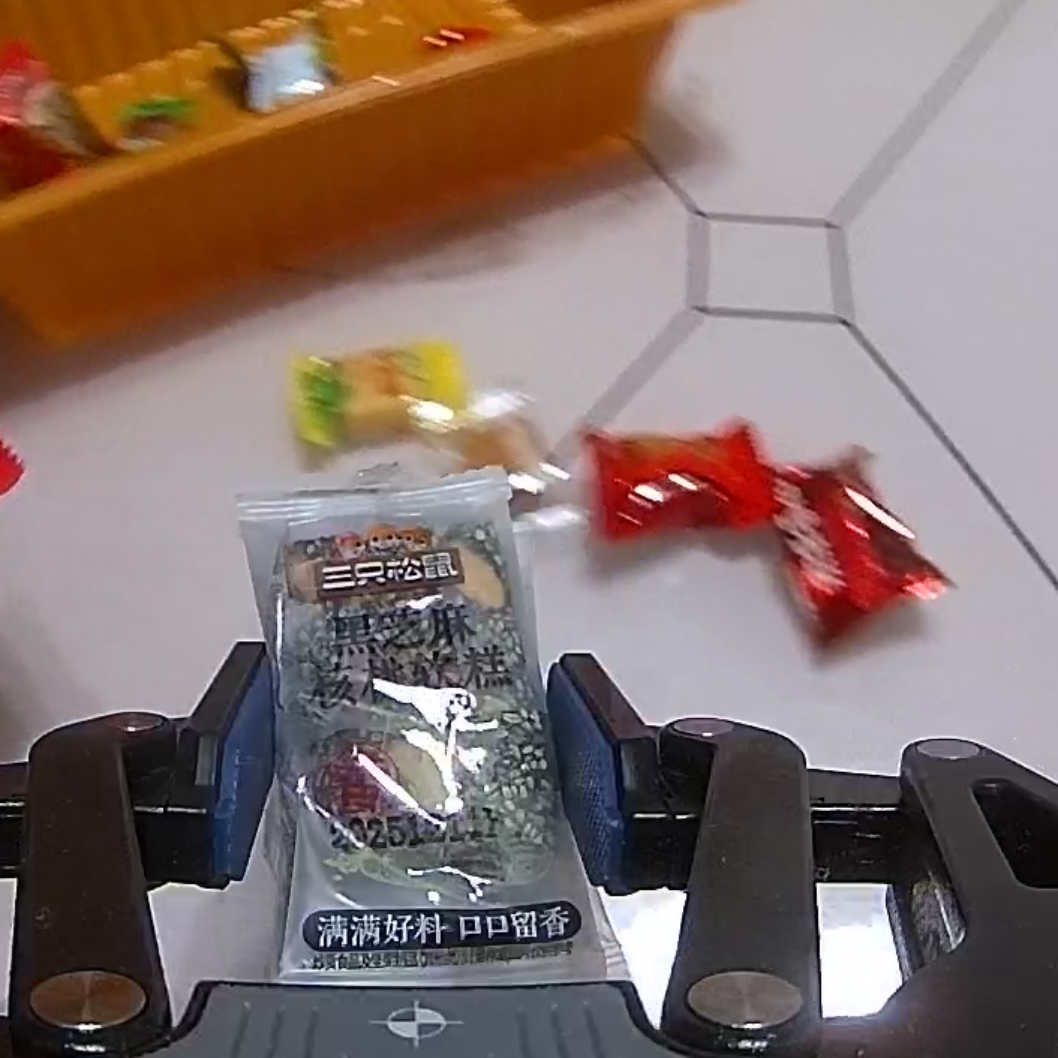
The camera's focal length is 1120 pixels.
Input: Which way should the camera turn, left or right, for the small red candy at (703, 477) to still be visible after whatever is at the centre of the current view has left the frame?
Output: Right.
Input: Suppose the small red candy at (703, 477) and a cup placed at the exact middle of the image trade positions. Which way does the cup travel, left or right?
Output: Right.
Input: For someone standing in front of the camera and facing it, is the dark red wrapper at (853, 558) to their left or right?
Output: Left.
